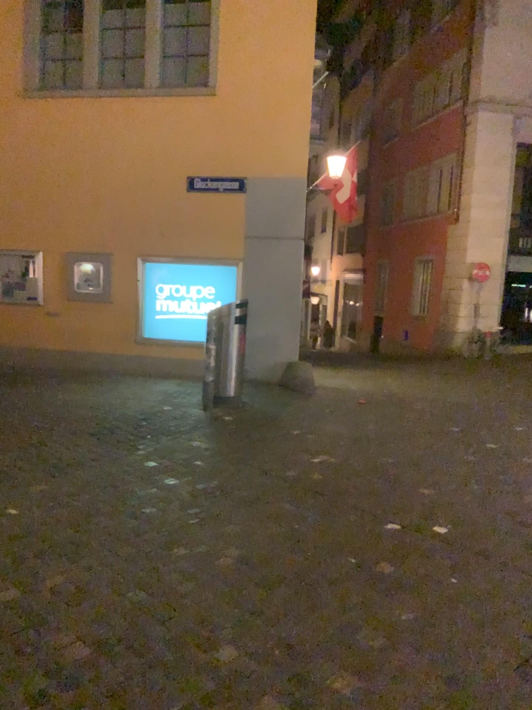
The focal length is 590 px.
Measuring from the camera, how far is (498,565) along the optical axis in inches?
127

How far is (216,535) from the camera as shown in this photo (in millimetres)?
3465

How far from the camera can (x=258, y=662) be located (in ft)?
7.64

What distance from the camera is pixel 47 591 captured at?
2.78 meters

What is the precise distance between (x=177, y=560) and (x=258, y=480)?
4.59 feet

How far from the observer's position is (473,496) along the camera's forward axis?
4.29 metres

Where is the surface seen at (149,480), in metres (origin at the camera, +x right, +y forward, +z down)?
(-0.85, 4.36, 0.97)

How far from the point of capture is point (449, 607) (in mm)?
2777

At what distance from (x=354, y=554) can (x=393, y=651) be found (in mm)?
867

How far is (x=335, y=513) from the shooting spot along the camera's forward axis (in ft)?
12.7

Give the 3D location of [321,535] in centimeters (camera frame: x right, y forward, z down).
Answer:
(34, 353, 112)

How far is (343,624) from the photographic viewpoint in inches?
103

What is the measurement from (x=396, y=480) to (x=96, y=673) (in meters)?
2.86

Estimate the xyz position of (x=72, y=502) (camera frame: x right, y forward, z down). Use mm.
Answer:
(-1256, 3857, 1007)

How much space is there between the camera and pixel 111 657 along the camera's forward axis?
2332 mm
